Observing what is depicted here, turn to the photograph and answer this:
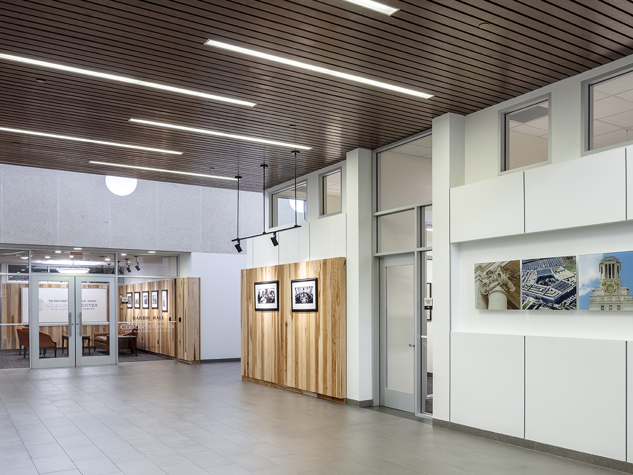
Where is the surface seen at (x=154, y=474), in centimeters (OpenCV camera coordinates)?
(-142, 208, 542)

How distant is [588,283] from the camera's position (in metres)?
5.74

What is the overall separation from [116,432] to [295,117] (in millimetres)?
4297

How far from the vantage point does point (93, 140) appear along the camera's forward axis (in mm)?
8827

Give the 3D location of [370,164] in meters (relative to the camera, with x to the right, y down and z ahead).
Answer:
(0.82, -1.11, 9.38)

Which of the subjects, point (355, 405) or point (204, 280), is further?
point (204, 280)

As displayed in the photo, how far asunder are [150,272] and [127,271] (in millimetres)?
555

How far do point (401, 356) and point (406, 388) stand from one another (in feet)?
1.47

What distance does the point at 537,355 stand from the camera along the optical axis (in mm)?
6086

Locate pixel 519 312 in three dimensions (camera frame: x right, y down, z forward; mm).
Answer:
(2199, 809, 6511)

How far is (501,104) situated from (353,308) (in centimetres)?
365

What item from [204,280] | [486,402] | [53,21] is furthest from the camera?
[204,280]

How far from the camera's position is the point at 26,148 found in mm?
9223

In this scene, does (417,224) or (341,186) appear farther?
(341,186)

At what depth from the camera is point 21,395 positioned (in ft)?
33.9

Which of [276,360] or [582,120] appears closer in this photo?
[582,120]

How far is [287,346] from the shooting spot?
35.1 feet

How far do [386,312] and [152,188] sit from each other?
8539 millimetres

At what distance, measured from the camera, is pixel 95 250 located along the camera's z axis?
15.5 metres

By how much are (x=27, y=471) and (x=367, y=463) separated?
307 centimetres

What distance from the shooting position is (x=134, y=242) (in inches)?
601

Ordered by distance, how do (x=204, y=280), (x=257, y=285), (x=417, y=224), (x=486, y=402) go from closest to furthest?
(x=486, y=402) < (x=417, y=224) < (x=257, y=285) < (x=204, y=280)

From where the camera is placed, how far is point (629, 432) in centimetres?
514
